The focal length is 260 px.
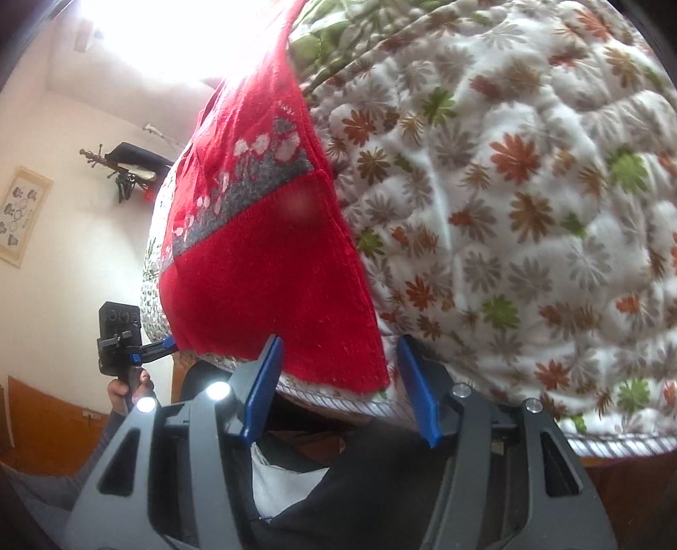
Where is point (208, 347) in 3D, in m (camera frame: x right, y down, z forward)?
(-0.143, 0.077, 0.249)

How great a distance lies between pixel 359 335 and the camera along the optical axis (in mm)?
119

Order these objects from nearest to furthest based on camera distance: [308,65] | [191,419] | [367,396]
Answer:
[191,419]
[308,65]
[367,396]

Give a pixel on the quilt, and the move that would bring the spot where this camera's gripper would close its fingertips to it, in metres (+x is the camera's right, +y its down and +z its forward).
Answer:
(529, 211), offset (0.050, -0.054, -0.074)

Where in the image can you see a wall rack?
[127, 165]

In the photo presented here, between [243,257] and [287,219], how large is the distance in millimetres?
47

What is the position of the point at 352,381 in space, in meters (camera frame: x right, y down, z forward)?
(0.006, 0.055, 0.130)

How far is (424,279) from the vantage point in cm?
9.1

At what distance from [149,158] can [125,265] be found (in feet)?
3.30

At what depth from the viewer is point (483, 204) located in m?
0.07

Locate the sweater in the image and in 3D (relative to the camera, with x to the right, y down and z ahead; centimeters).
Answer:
(262,287), at (-4.5, 0.6, 14.6)

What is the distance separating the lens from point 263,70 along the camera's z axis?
0.10 metres

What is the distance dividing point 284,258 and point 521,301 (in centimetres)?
10.6

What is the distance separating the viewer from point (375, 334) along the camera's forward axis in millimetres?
116

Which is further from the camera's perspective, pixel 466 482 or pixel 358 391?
pixel 358 391

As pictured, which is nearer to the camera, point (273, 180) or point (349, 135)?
point (349, 135)

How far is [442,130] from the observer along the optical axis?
6.6 cm

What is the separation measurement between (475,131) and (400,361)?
0.09 meters

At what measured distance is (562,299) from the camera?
52 mm

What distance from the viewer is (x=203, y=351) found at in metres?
0.27
